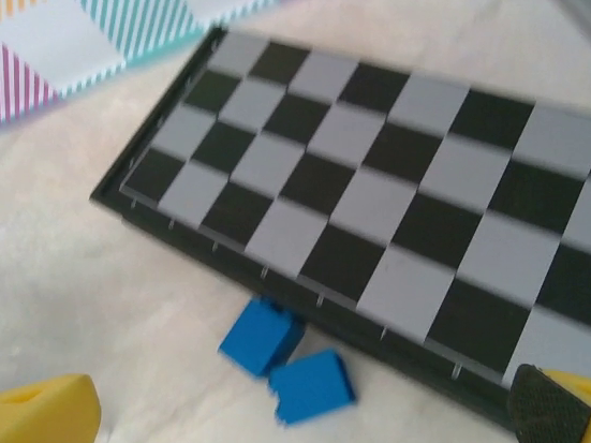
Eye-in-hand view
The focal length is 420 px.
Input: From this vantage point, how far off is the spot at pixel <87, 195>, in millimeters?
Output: 380
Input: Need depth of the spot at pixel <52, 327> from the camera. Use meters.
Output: 0.331
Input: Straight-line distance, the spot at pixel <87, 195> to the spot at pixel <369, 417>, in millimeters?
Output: 302
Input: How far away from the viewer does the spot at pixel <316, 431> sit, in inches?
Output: 9.8
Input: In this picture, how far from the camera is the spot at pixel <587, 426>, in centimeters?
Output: 6.8
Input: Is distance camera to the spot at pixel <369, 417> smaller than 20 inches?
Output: yes
